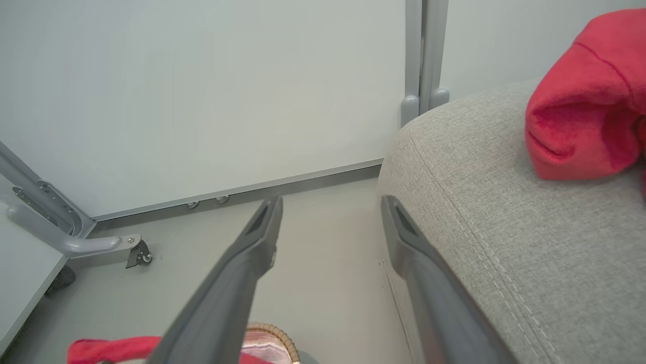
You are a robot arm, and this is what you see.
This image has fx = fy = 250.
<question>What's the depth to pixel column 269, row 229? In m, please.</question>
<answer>0.088 m</answer>
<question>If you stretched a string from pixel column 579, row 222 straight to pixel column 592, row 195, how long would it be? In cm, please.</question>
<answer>2.3 cm</answer>
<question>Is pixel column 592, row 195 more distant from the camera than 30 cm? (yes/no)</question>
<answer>No</answer>
